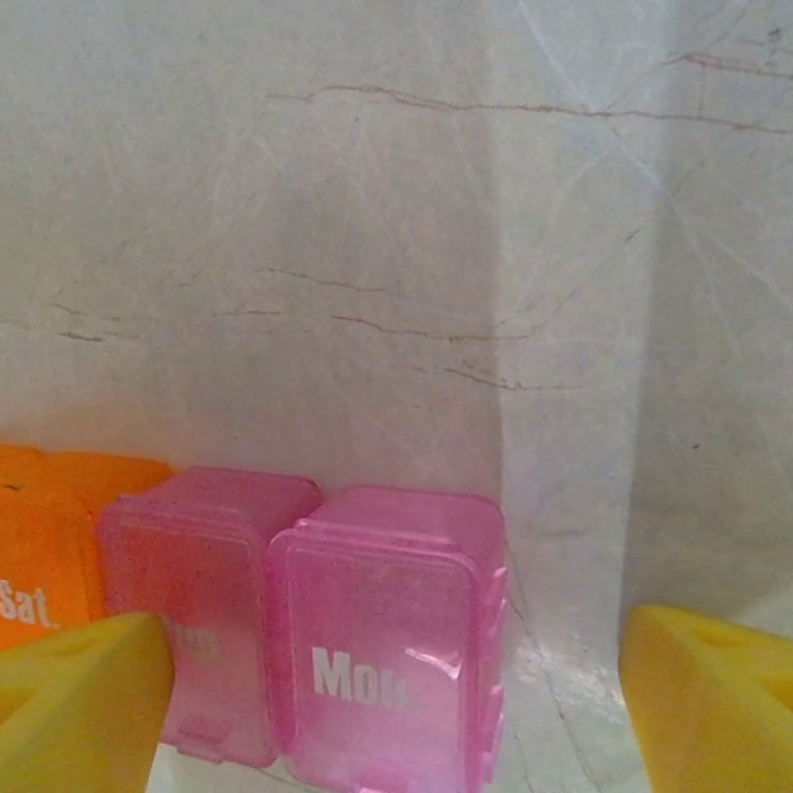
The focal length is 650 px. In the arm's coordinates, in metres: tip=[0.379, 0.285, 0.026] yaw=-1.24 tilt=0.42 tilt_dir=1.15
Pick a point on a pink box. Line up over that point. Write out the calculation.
Pink box: at (184, 544)
Spot straight below the gripper: (391, 643)
Gap right in the image ~ -0.025 m
Gap up in the image ~ 0.016 m
Image right, in the arm's axes = (cos(yaw), sin(yaw)) = (cos(-1.24), sin(-1.24)) = (0.325, -0.946)
Image up, in the arm's axes = (-sin(yaw), cos(yaw)) = (0.946, 0.325)
Move = gap right * image right + gap up * image up = -0.025 * (0.325, -0.946) + 0.016 * (0.946, 0.325) = (0.007, 0.029) m
Goal = tip + move = (0.379, 0.285) + (0.007, 0.029) = (0.386, 0.314) m
Distance to move = sqrt(0.007**2 + 0.029**2) = 0.030 m
Lined up already (within 0.02 m)? 0.030 >= 0.02, so no
